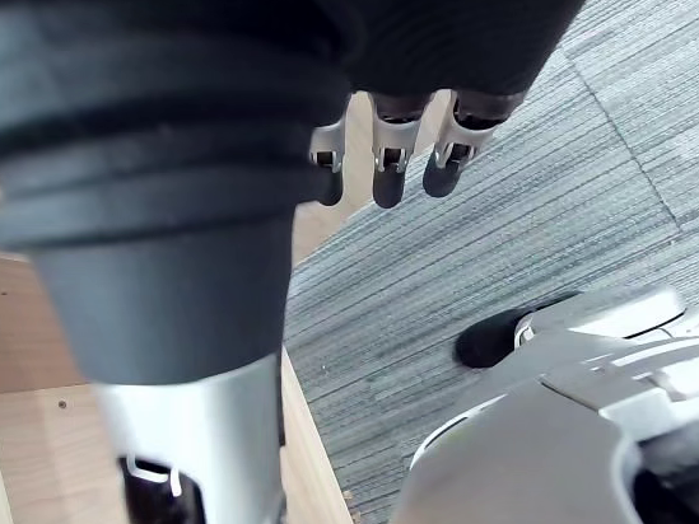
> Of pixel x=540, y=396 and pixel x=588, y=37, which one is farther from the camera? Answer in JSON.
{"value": "pixel x=588, y=37"}
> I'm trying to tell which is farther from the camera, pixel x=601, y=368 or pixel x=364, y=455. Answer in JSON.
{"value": "pixel x=364, y=455"}
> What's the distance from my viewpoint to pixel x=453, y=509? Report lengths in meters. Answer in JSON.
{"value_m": 0.096}
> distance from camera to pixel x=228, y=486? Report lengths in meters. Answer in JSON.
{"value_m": 0.052}
